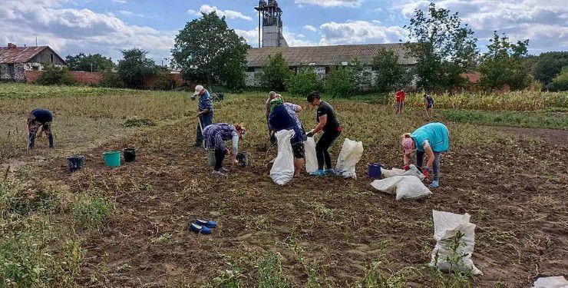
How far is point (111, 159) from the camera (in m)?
7.070
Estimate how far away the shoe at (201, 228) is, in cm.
419.1
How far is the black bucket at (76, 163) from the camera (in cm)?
665.6
